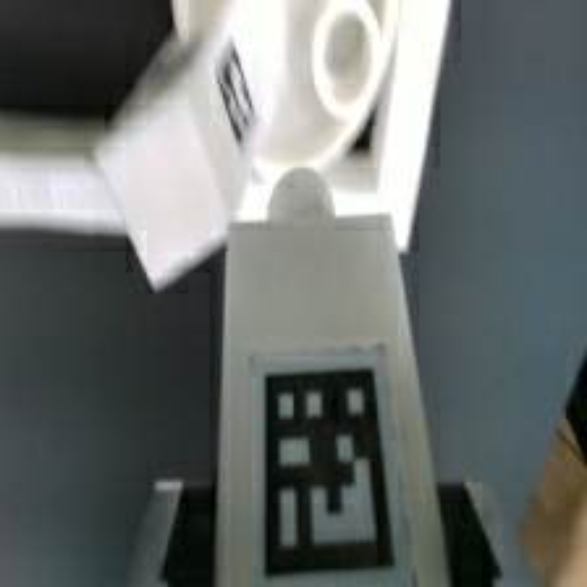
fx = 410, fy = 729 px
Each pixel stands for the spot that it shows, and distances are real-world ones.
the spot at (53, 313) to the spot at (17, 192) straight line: 7.4 centimetres.
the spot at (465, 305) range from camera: 28.3 centimetres.
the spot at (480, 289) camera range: 27.9 centimetres.
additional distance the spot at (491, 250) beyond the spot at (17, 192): 5.4 centimetres.
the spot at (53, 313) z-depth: 27.7 centimetres.
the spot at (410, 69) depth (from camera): 19.7 centimetres.
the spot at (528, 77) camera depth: 23.2 centimetres.
